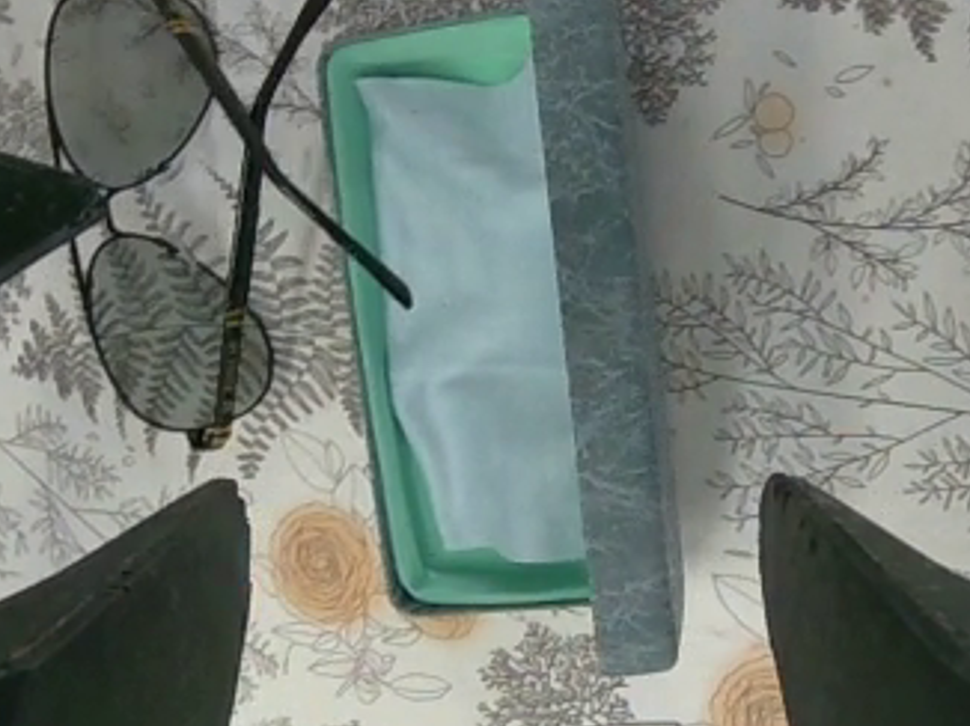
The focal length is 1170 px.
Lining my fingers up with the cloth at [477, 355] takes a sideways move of 0.8 cm left.
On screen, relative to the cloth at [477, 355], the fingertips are lower.
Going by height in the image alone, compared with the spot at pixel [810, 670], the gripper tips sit higher.
